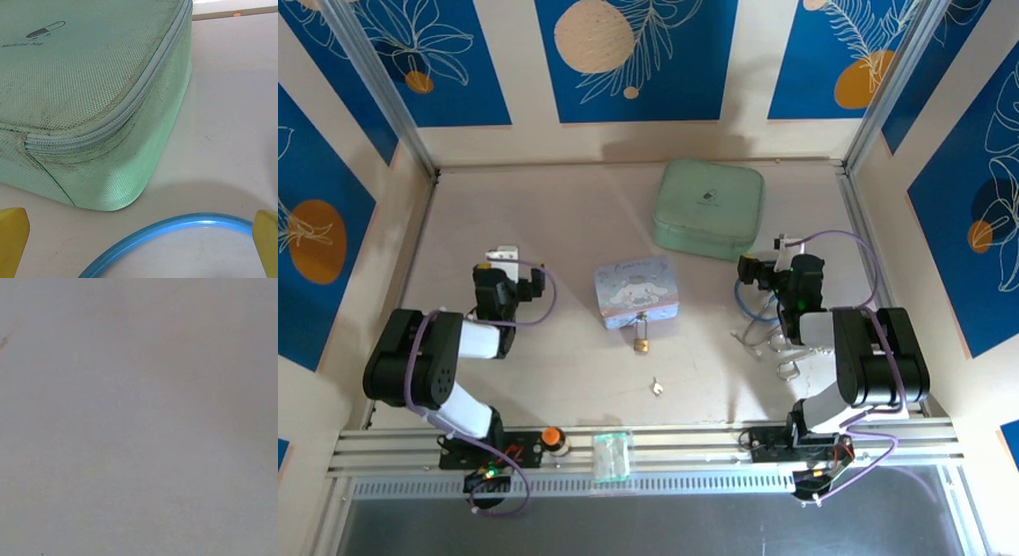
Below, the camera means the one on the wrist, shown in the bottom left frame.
From the lens, the spot at (80, 466) is about 7.6 inches away.
The spot at (81, 444) sits 7.8 inches from the camera.
The distance from the camera to the spot at (29, 399) comes out to 8.4 inches.
Measured in 3D, the distance from the spot at (71, 512) to the spot at (241, 523) is 2.2 inches.
